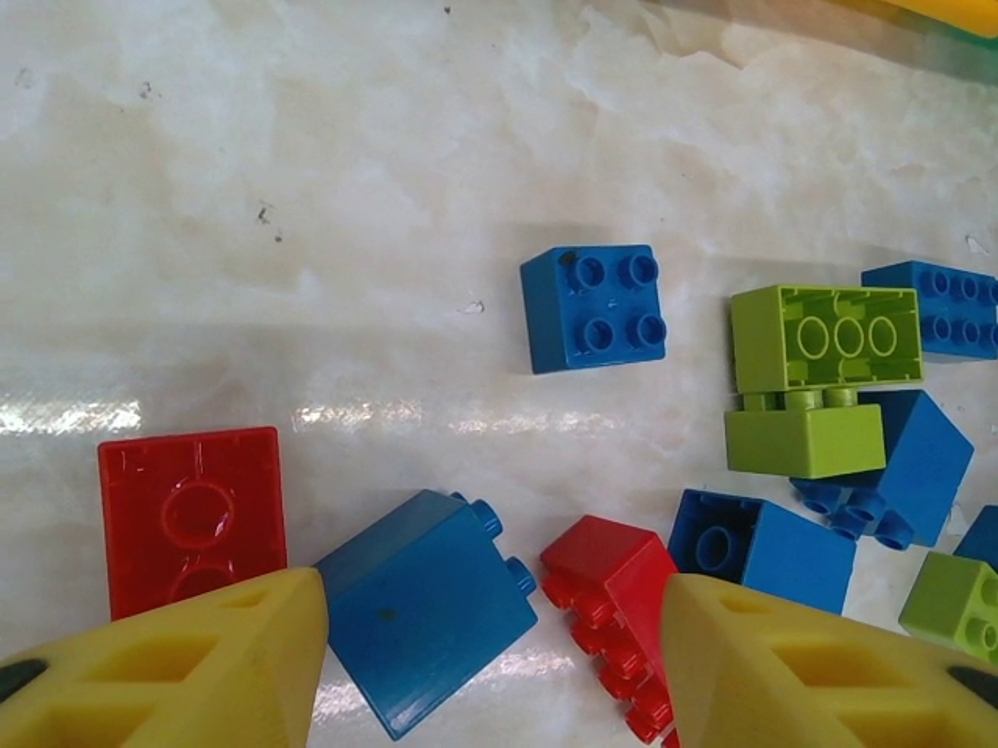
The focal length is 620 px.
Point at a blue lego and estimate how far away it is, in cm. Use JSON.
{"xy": [590, 296], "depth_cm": 15.9}
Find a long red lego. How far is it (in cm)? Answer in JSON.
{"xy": [608, 568], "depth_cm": 14.5}
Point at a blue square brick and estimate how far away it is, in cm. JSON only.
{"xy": [898, 505], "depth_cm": 18.2}
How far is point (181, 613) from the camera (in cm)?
7.5
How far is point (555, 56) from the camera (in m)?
0.182
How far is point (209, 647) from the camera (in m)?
0.070
